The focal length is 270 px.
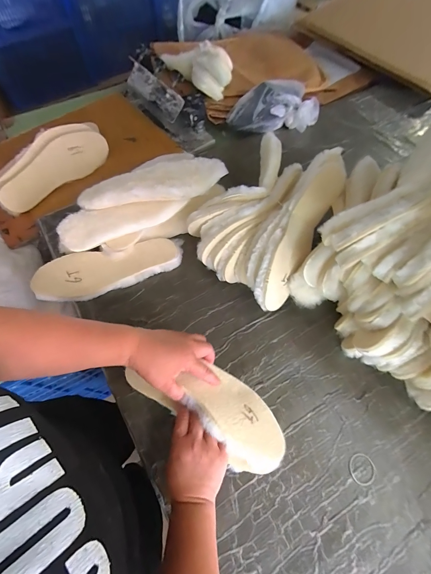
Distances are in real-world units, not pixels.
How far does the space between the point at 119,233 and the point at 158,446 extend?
1.284ft

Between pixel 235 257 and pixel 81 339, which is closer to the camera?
pixel 81 339

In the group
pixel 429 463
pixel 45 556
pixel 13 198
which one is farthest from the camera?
pixel 13 198

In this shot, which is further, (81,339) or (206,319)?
(206,319)

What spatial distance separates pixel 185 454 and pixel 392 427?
0.352 m

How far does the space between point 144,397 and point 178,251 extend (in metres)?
0.287

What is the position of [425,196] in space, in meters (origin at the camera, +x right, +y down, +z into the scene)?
(0.270, -0.117, 0.351)

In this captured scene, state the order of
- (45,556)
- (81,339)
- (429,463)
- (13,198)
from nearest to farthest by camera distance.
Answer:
1. (45,556)
2. (81,339)
3. (429,463)
4. (13,198)

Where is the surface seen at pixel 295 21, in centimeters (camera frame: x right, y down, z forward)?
(27.9, -92.5, 94.9)

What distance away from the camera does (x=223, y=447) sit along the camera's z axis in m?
0.377

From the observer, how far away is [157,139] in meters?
0.741

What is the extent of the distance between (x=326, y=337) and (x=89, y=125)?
0.776 metres

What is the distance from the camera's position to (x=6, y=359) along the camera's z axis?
312mm

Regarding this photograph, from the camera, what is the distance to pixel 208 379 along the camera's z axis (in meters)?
0.415

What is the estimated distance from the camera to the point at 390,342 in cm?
39.2

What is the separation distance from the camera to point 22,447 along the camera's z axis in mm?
206

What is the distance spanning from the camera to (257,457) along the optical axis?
0.388 metres

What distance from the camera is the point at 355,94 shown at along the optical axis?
0.835m

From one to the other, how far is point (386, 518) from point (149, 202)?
65.3 cm

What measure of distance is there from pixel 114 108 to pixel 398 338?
2.839 feet

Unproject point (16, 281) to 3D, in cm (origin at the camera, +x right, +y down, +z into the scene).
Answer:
(-41.2, -1.2, 56.6)

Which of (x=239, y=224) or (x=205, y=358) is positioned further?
(x=239, y=224)

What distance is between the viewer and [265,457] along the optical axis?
39.1 cm
